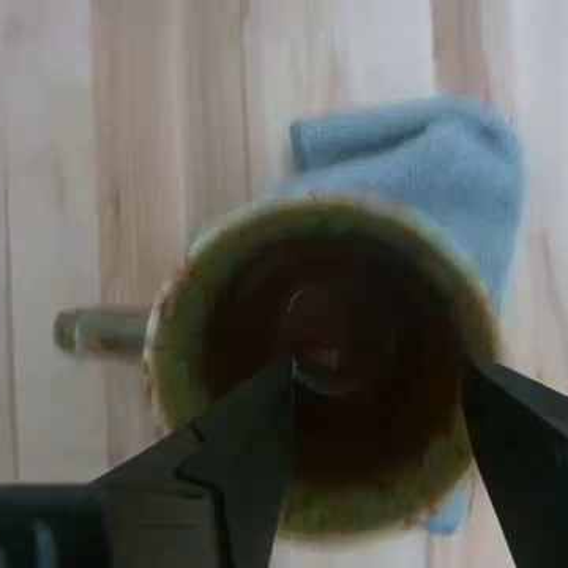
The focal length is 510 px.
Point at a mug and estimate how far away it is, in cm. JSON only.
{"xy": [325, 276], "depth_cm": 24.5}
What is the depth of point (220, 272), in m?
0.16
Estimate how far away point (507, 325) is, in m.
0.26
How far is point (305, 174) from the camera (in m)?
0.24
